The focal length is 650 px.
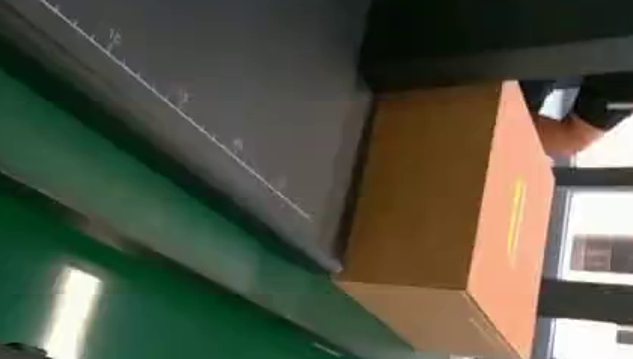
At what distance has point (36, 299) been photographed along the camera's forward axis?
325 millimetres

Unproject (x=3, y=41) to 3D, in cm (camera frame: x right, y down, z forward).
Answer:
(-12.8, -5.6, 27.1)

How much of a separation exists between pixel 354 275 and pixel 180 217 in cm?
16.9

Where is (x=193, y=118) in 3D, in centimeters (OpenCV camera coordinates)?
(-6.5, -3.2, 35.0)

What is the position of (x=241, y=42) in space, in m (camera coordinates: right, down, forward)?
(-0.044, -0.078, 0.388)

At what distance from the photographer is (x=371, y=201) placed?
51.6 cm

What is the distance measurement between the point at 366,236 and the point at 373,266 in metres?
0.025

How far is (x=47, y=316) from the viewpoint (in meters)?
0.330

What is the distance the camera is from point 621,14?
425 mm

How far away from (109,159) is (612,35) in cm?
31.5

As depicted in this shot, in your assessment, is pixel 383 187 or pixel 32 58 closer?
pixel 32 58

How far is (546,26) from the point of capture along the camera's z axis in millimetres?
448

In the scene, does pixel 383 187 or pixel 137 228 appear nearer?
pixel 137 228

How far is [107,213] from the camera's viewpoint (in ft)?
1.113

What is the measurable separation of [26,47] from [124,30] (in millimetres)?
48

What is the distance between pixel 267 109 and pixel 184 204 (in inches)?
3.08

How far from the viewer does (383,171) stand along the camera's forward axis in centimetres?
52.2

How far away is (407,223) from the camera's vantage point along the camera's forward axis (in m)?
0.501

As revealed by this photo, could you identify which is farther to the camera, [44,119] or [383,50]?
[383,50]

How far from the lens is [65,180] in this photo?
31.8 centimetres

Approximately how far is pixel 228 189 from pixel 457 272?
19.1 cm
